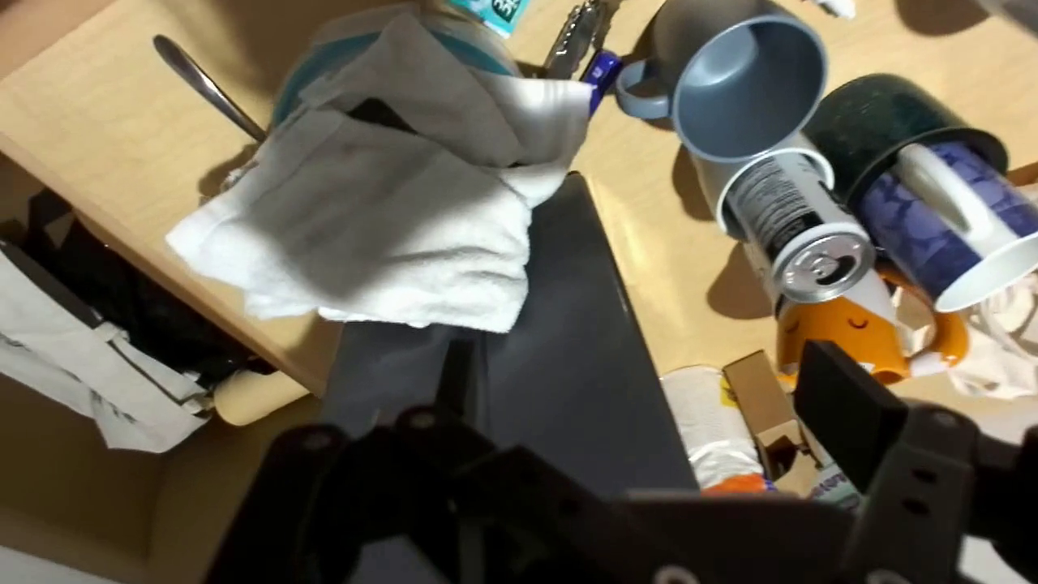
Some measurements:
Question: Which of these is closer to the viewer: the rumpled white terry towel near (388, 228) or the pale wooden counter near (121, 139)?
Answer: The rumpled white terry towel.

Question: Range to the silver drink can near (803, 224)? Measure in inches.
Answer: Around 13.9 inches.

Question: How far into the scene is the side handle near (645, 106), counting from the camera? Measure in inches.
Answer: Around 14.0 inches.

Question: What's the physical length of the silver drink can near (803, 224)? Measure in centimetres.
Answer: Around 9.8 centimetres.

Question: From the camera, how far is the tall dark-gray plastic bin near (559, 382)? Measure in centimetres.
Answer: Around 32.3 centimetres.

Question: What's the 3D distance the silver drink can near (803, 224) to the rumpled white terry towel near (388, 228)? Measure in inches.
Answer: Around 9.6 inches.

